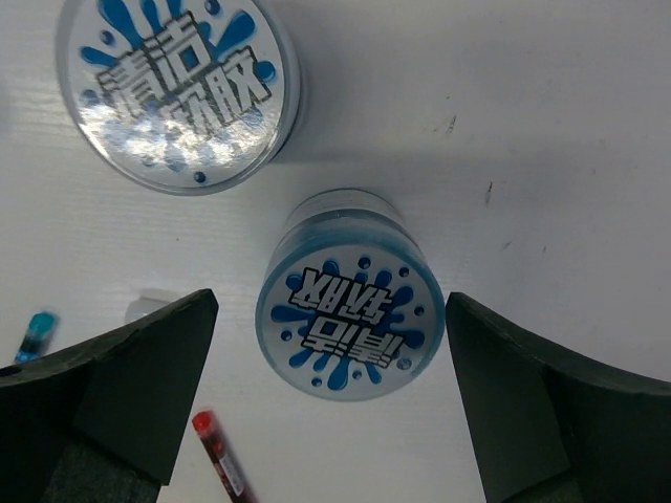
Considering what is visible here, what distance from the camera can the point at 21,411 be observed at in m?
0.062

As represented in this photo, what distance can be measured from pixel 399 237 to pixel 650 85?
0.141m

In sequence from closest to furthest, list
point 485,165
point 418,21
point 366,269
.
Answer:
point 366,269 < point 418,21 < point 485,165

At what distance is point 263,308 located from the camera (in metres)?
0.133

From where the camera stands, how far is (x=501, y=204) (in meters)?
0.194

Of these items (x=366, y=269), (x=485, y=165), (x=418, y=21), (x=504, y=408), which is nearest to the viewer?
(x=504, y=408)

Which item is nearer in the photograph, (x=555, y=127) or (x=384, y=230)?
(x=384, y=230)

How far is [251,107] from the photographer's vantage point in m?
0.113

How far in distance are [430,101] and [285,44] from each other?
0.087 meters

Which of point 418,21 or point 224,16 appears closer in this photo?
point 224,16

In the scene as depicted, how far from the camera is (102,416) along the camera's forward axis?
0.082m

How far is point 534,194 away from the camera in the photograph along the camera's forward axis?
0.634 ft

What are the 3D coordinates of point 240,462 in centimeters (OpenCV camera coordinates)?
(-6.2, 12.8, 24.3)

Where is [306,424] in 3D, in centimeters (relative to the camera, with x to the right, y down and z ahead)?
(-2.2, 10.1, 23.5)

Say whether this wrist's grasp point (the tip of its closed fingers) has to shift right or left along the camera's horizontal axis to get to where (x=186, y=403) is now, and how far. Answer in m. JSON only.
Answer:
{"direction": "left", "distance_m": 0.042}

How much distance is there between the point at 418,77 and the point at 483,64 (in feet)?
0.092

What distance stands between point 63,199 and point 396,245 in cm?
16.0

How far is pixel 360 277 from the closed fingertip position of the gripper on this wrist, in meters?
0.024

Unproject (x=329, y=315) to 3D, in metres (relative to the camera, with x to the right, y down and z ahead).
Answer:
(-0.005, 0.022, 0.134)

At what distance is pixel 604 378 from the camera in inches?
2.85

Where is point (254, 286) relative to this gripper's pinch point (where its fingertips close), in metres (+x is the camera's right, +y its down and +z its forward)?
(-0.039, 0.000, 0.056)

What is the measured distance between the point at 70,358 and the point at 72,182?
5.20 inches

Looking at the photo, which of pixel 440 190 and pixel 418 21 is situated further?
pixel 440 190

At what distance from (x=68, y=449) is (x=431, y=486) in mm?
237

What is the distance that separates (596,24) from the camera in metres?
0.170

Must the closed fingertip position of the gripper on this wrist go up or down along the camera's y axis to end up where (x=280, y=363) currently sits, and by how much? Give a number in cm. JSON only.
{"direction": "down", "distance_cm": 2.0}

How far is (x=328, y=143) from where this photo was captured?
18.3cm
